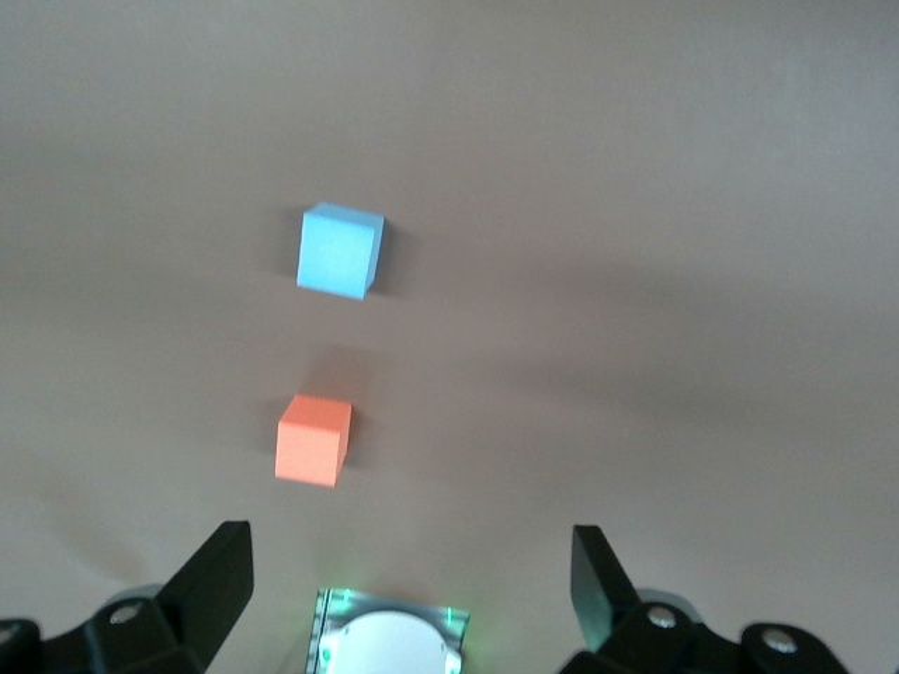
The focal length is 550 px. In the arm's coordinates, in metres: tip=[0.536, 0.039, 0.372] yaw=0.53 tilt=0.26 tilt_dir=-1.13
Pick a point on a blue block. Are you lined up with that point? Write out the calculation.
Blue block: at (340, 252)
Where the gripper would land: (445, 258)
Error right in the picture ~ -0.086 m
Error up in the picture ~ 0.019 m
Picture right, in the arm's axes = (cos(yaw), sin(yaw)) = (cos(0.53), sin(0.53)) = (0.863, 0.506)
Picture up, in the arm's axes = (-sin(yaw), cos(yaw)) = (-0.506, 0.863)
Move = error right * picture right + error up * picture up = -0.086 * (0.863, 0.506) + 0.019 * (-0.506, 0.863) = (-0.084, -0.027) m
Goal = tip + move = (0.536, 0.039) + (-0.084, -0.027) = (0.452, 0.012) m
Distance to move = sqrt((-0.084)**2 + (-0.027)**2) = 0.088 m
Lined up (within 0.02 m)? 0.088 >= 0.02, so no
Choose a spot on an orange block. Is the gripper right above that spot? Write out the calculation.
Orange block: at (315, 440)
Where the gripper would land: (445, 258)
Error right in the picture ~ -0.127 m
Error up in the picture ~ -0.165 m
Picture right, in the arm's axes = (cos(yaw), sin(yaw)) = (cos(0.53), sin(0.53)) = (0.863, 0.506)
Picture up, in the arm's axes = (-sin(yaw), cos(yaw)) = (-0.506, 0.863)
Move = error right * picture right + error up * picture up = -0.127 * (0.863, 0.506) + (-0.165) * (-0.506, 0.863) = (-0.026, -0.207) m
Goal = tip + move = (0.536, 0.039) + (-0.026, -0.207) = (0.510, -0.168) m
Distance to move = sqrt((-0.026)**2 + (-0.207)**2) = 0.209 m
Lined up (within 0.02 m)? 0.209 >= 0.02, so no
